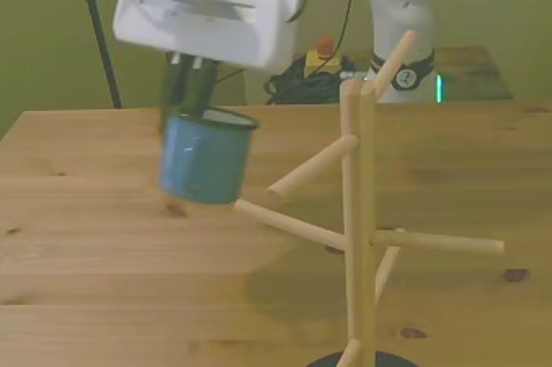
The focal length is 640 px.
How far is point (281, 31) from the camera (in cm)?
57.3
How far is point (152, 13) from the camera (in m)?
0.628
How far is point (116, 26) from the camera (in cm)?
64.9
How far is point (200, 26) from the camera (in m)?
0.599
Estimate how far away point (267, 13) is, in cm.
56.5
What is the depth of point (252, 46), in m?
0.569
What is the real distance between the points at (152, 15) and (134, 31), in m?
0.026
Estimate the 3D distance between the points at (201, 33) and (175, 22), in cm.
3.5
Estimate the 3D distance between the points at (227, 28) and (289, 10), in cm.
6.0
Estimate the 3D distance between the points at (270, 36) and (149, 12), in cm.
14.5
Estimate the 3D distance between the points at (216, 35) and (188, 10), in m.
0.044
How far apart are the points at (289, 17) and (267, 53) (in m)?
0.046
